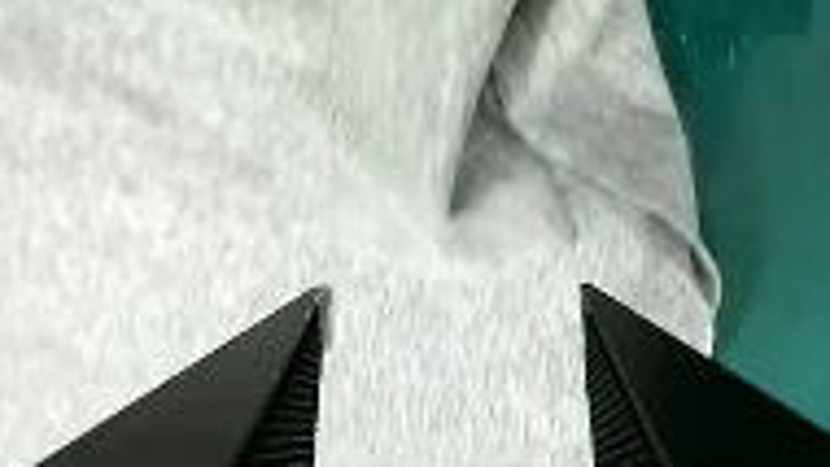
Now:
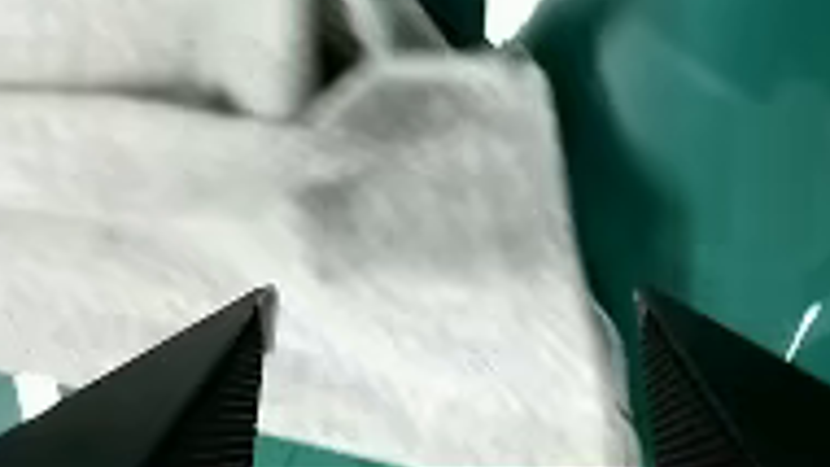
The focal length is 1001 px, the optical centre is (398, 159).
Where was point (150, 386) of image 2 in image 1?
on the gripper
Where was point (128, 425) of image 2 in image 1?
on the gripper
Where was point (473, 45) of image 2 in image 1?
moved
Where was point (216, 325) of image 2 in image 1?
on the gripper
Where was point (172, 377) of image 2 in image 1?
on the gripper
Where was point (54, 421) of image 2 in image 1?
on the gripper
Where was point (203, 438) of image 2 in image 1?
on the gripper
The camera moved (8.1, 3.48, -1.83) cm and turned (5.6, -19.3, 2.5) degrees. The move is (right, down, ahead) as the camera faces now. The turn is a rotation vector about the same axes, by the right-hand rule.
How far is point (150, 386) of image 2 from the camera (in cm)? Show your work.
Match in image 1: it moves with the camera, so can't triangulate
Depth ≈ 12.7 cm
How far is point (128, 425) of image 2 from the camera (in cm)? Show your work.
Match in image 1: it moves with the camera, so can't triangulate
Depth ≈ 11.6 cm
